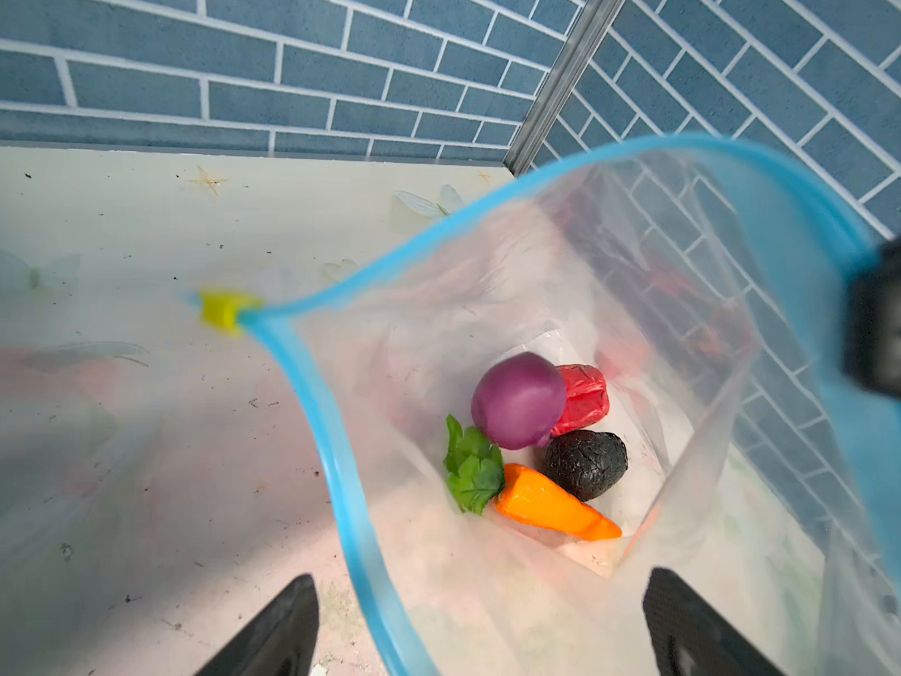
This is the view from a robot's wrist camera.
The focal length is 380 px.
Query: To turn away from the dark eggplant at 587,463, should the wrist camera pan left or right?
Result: Left
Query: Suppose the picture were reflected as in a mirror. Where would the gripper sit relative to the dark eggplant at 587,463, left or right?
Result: Right
